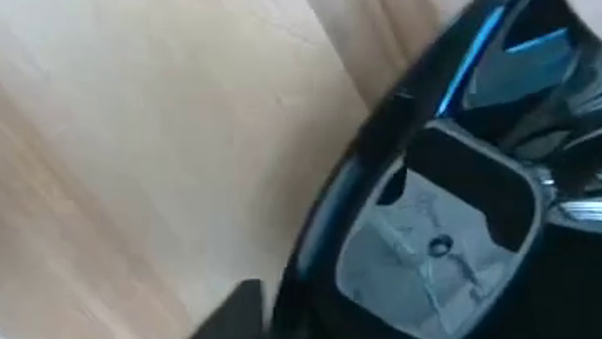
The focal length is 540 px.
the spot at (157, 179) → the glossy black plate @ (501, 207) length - 6.2 cm
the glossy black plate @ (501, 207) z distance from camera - 9.5 cm
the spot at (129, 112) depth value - 9.9 cm
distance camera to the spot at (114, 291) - 10.9 cm
